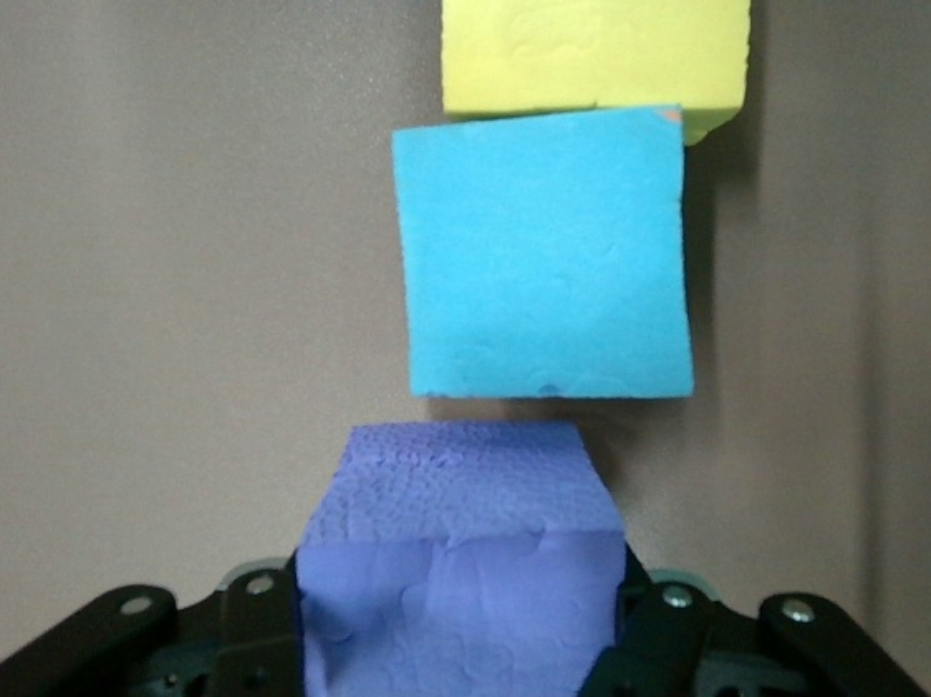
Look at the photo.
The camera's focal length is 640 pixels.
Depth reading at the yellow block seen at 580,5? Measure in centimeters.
13.1cm
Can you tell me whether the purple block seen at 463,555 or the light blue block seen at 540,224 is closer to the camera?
the purple block
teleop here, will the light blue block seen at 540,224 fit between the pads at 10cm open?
yes
